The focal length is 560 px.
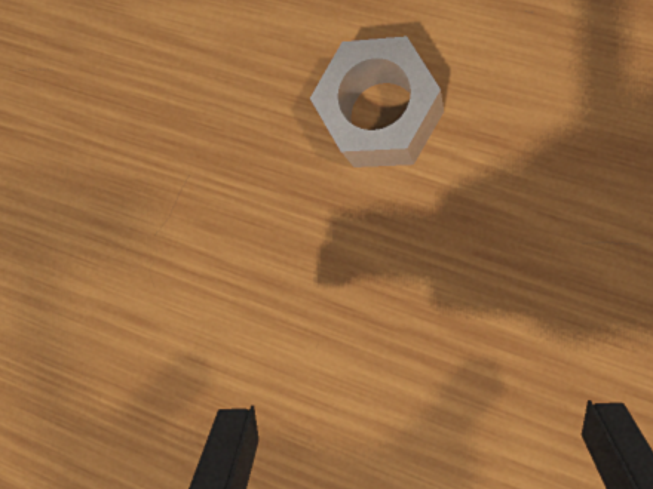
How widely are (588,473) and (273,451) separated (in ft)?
0.355

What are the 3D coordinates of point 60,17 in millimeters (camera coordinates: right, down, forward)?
(-112, -96, 250)

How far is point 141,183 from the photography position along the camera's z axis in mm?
230

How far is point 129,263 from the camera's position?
227mm

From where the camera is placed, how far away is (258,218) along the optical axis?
215mm

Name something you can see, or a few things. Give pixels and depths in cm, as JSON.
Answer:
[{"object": "nut", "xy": [367, 73], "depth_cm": 19.9}]

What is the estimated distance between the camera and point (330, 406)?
0.198 metres

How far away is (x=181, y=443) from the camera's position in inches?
8.32

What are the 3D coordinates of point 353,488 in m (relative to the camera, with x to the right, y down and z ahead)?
(0.010, 0.086, 0.192)

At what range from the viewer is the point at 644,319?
0.571 feet

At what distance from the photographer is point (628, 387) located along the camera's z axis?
0.173 m

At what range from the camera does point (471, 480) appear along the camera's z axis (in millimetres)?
182
